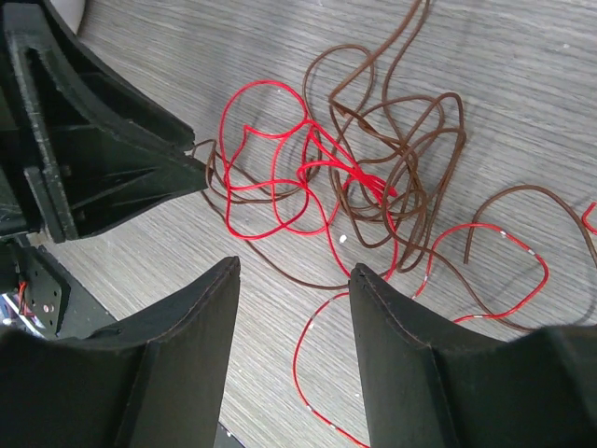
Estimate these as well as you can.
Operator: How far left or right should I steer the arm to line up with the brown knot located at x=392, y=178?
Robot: Right: 4.7 centimeters
